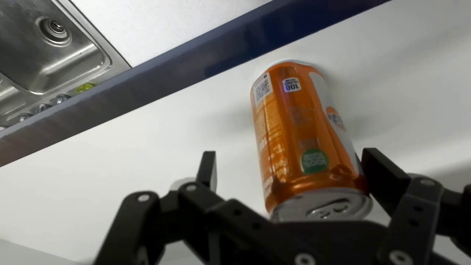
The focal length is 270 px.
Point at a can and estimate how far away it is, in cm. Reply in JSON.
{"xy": [298, 122], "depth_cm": 15.6}
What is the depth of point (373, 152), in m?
0.148
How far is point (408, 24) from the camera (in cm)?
17.6
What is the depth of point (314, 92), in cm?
17.1
